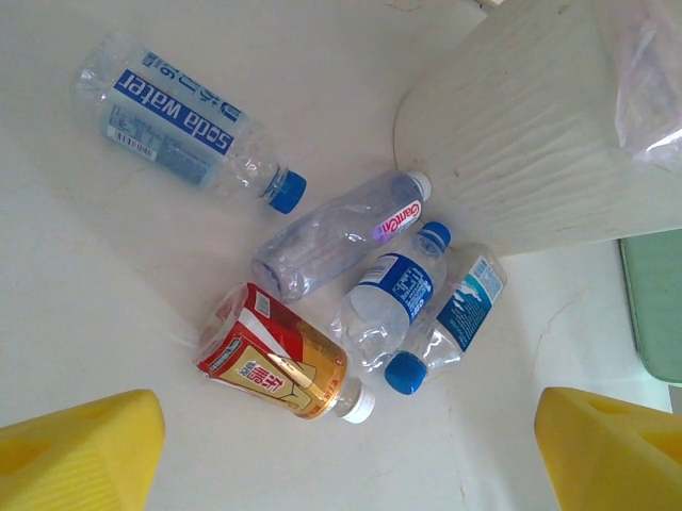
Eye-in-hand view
Locate the pink label relative to the gripper fingertips. Express the answer as x, y, z in millimeters on the camera axes x right, y down, z forward.
[44, -61, 254]
From the spot where the gripper fingertips meet, where is the blue-labelled bottle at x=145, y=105? I want three numbers in millimeters, along the camera axes x right, y down, z forward.
[-123, -127, 165]
